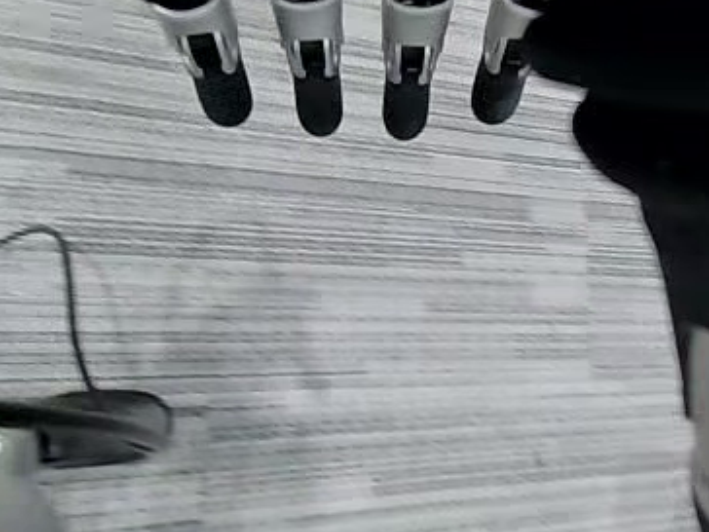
Tell me if the spot at pixel column 550, row 326 is nearer to the camera than 1000 mm.
yes
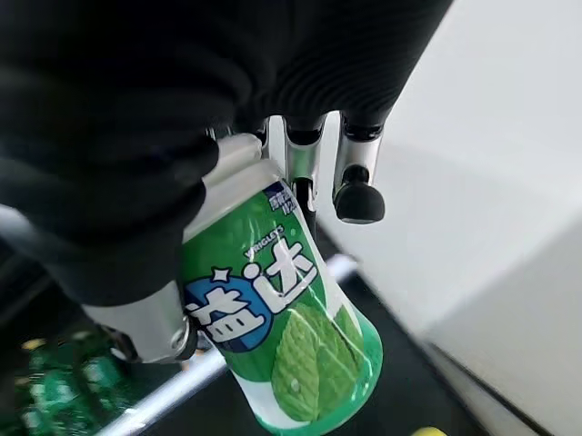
Tell me if the spot at pixel column 255, row 250 is nearer to the camera than 43 mm.
no
